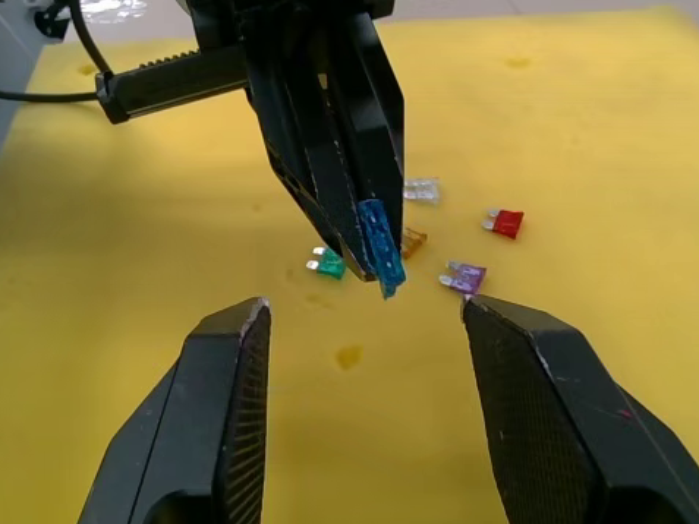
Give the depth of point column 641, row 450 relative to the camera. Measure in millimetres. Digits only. 63
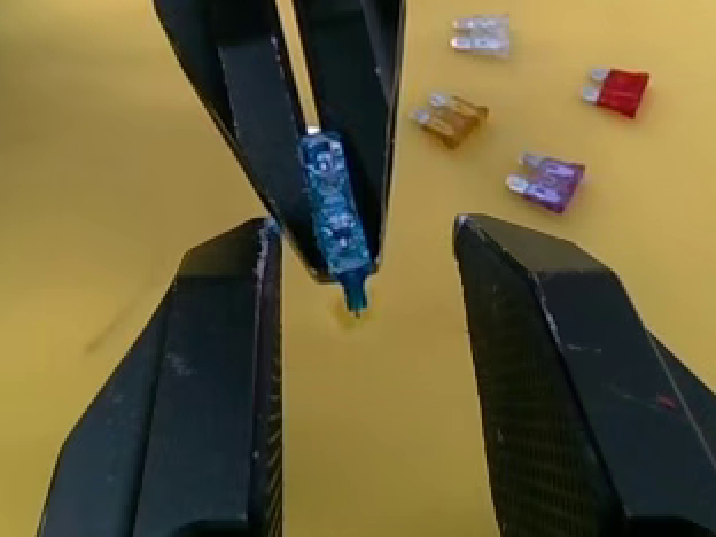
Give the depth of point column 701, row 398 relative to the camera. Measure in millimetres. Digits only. 70
